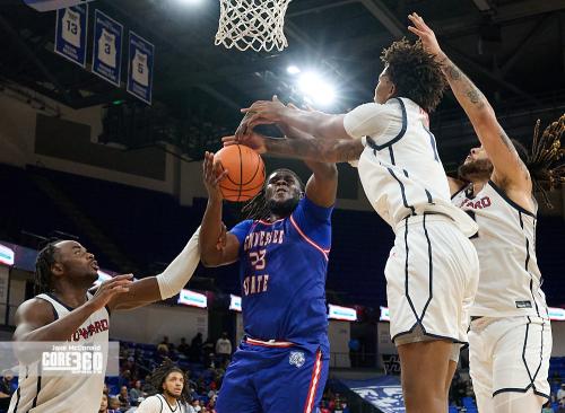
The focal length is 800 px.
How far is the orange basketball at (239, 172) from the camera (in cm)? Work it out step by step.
Edges: (239, 144), (239, 201)
Actual size ≈ 29.7 cm
Size in the image = 201 - 144 = 57 px
Distance = focal length · actual size / size in the image = 800 · 29.7 / 57 = 416.8 cm
